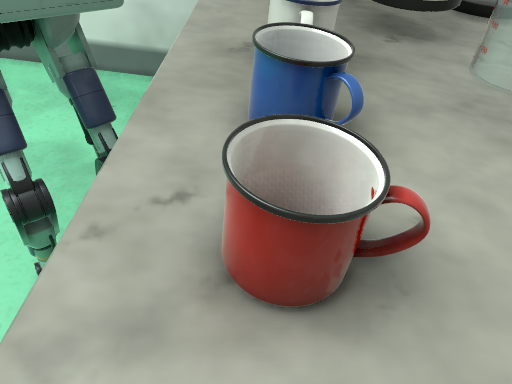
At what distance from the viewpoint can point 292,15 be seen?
43.5cm

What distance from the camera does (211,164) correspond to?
1.046 feet

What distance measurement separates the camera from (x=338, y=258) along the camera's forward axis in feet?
0.66

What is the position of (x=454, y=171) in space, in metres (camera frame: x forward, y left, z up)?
(0.348, -0.179, 0.018)

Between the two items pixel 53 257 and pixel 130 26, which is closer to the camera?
pixel 53 257

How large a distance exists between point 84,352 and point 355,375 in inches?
5.47

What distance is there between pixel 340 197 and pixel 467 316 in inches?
4.11

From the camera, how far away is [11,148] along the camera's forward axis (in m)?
0.74

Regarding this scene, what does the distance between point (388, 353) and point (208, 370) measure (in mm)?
98

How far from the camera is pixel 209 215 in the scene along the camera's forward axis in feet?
0.90

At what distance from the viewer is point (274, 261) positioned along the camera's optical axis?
0.650ft

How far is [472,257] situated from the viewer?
27.2 cm

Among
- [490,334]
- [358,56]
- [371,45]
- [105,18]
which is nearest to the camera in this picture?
[490,334]

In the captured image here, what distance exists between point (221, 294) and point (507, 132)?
365 millimetres

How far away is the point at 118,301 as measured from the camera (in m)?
0.22

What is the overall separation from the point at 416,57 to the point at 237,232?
1.543 feet

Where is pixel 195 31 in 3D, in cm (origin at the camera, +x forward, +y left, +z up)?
(53.5, 8.4, 22.2)

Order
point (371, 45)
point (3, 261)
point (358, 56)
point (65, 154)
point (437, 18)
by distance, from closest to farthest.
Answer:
point (358, 56)
point (371, 45)
point (437, 18)
point (3, 261)
point (65, 154)

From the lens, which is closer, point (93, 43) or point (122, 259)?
point (122, 259)

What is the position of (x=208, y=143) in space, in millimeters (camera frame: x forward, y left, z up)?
(340, 42, 43)

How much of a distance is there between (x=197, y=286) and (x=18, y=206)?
0.68 meters

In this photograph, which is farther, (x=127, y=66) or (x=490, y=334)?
(x=127, y=66)

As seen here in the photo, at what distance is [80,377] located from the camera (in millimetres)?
186
